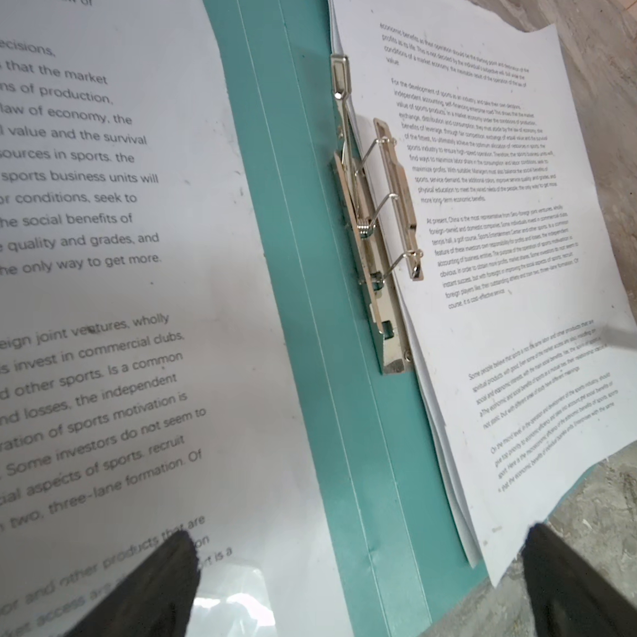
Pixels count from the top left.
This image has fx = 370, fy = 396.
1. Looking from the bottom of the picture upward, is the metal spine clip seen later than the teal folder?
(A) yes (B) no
(A) yes
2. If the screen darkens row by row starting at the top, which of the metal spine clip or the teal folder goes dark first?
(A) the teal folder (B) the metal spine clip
(B) the metal spine clip
